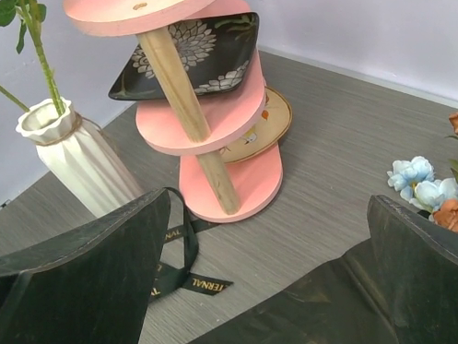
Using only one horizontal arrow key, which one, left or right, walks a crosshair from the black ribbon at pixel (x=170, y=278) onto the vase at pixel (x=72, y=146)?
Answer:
Left.
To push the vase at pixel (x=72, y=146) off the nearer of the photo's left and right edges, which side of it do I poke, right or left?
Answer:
Right.
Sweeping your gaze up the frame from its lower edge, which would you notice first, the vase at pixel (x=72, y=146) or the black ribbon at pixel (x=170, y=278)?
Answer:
The black ribbon.
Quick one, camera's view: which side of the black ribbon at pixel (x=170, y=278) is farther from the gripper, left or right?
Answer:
Left.
